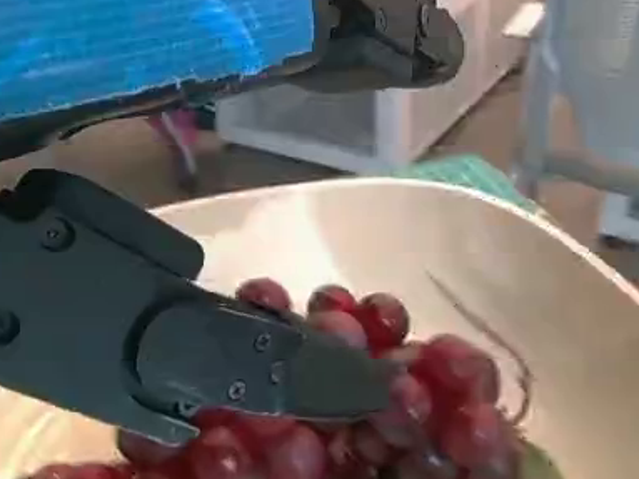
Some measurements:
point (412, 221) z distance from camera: 10.9 in
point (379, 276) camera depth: 11.1 in
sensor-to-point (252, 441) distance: 7.0 in
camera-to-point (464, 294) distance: 10.5 in
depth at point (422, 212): 10.8 in
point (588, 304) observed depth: 8.8 in
